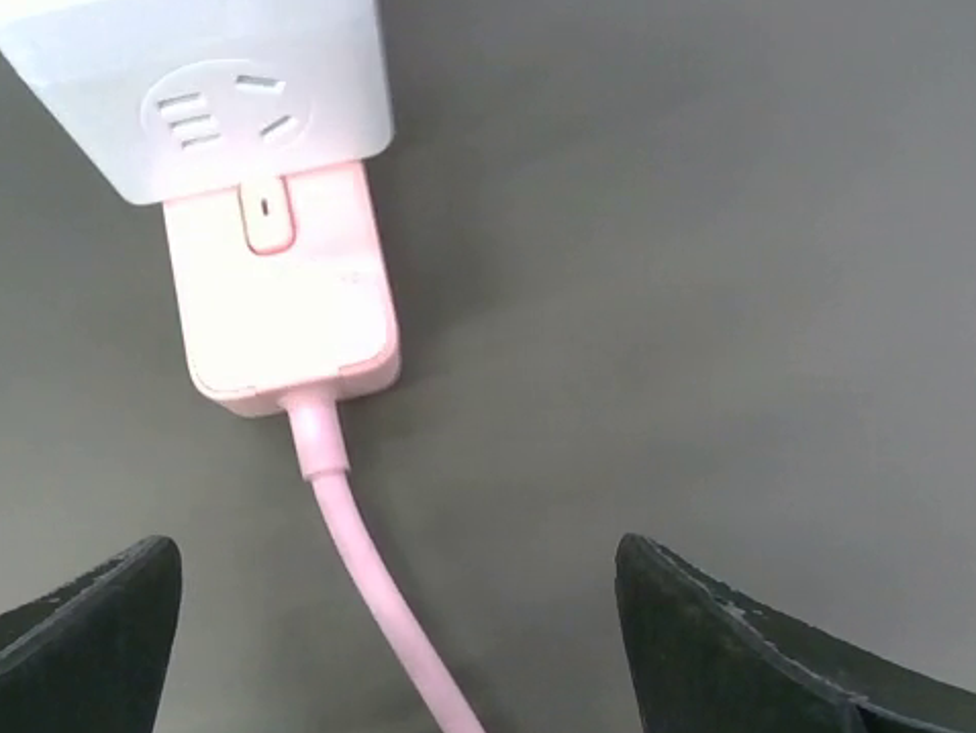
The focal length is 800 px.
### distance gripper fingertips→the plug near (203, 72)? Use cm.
9.0

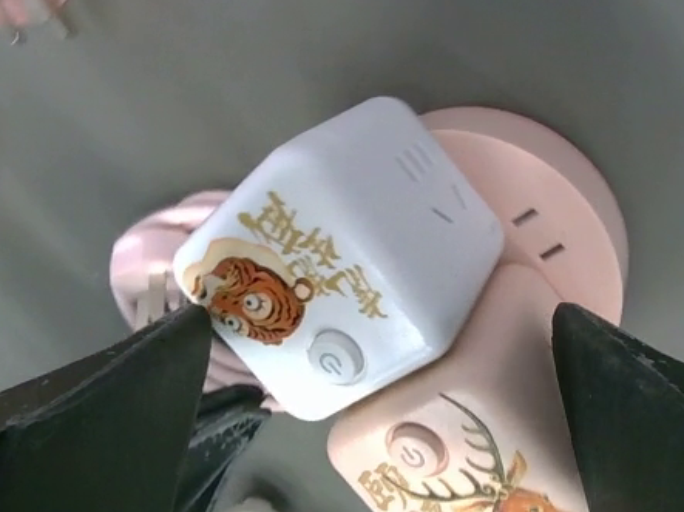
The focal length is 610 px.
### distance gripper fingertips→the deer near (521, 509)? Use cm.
5.4

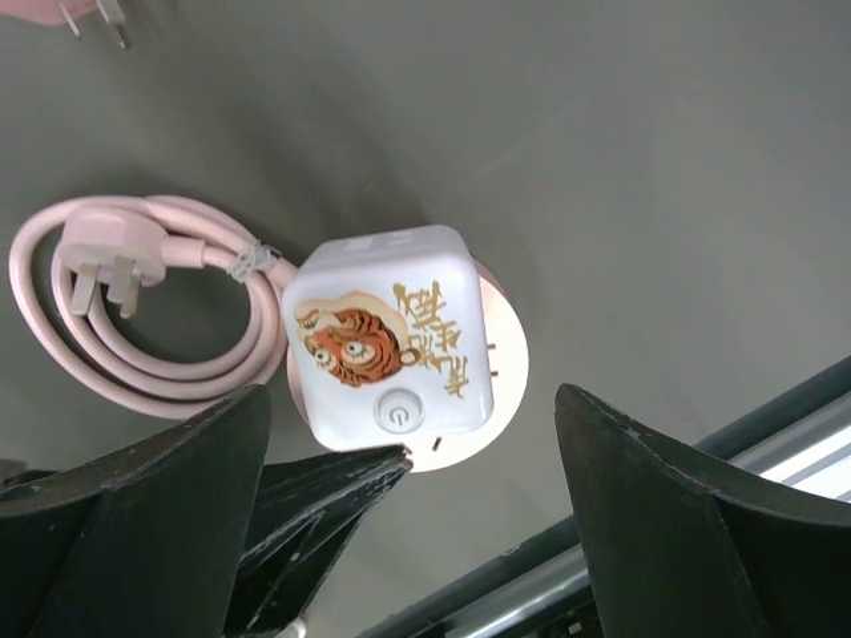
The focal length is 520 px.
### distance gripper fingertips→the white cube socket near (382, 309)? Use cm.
2.6

